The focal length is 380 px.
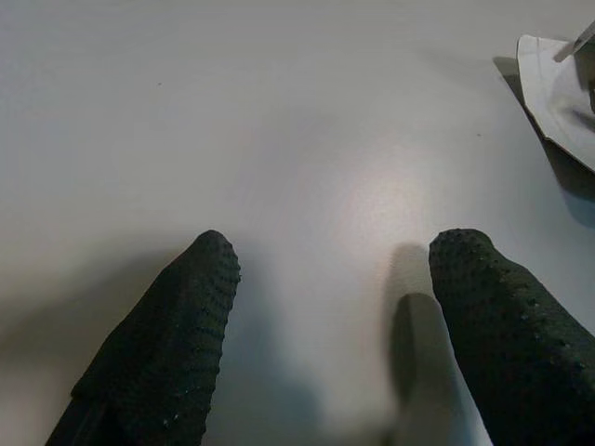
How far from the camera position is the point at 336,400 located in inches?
3.65

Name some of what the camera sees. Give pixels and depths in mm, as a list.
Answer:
- package (559,92): 173 mm

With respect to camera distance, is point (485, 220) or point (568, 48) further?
point (568, 48)

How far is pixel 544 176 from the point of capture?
0.150 metres

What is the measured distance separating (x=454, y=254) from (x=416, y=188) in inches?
2.02

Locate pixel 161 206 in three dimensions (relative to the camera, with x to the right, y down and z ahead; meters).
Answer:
(-0.044, -0.005, 0.117)

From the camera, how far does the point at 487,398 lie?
7.1 centimetres

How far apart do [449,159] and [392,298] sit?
2.62 inches

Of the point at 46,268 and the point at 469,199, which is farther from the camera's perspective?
the point at 469,199

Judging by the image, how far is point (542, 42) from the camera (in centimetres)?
18.1

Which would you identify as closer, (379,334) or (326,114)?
(379,334)

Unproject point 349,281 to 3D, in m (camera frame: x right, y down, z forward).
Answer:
(0.014, 0.017, 0.111)

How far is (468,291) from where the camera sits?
0.264 ft

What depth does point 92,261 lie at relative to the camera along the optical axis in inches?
4.14

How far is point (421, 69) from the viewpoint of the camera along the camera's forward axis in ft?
0.591

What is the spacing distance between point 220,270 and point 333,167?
0.066 metres

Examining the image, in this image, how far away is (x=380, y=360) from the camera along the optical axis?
99 millimetres

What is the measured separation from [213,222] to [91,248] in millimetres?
35
